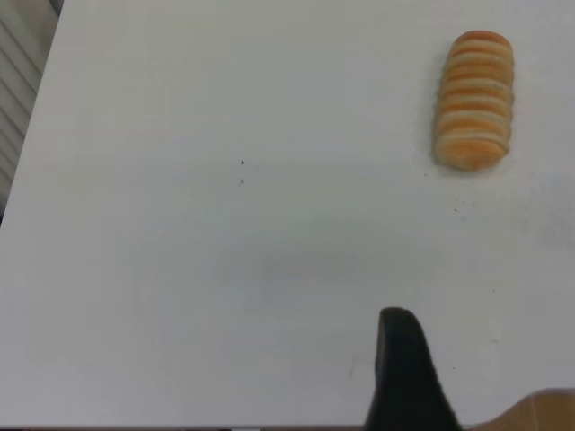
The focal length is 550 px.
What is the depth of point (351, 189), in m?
0.491
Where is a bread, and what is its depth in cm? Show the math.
Pixel: (473, 114)
Edges: (439, 98), (512, 103)
Size in pixels = √((512 − 439)² + (103 − 98)²) = 73 px
True size ≈ 6.2 cm
Distance = focal length × true size ÷ size in pixels = 550 × 6.2 ÷ 73 = 46.7 cm
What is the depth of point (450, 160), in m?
0.475
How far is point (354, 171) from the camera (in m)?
0.498
